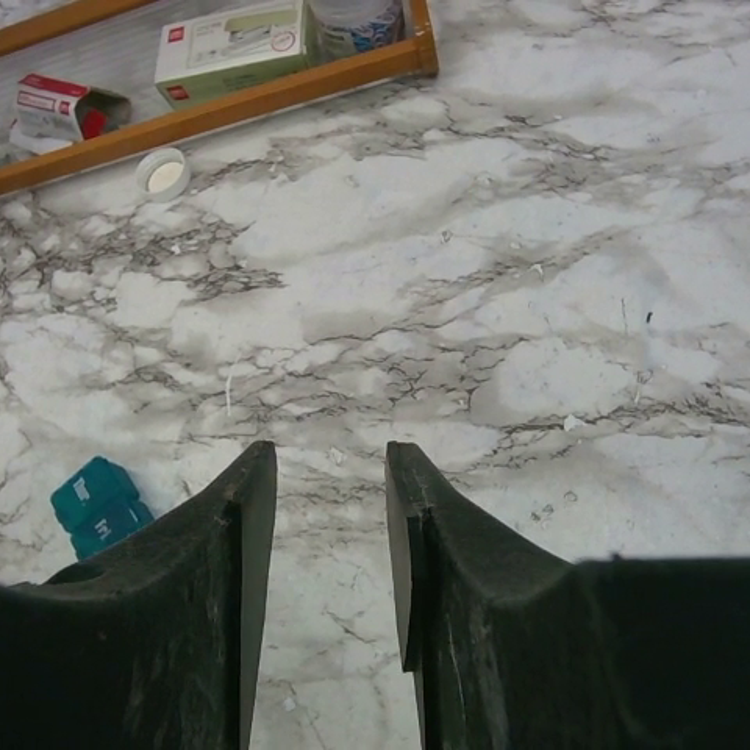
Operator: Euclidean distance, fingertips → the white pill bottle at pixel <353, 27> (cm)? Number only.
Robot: 34.7
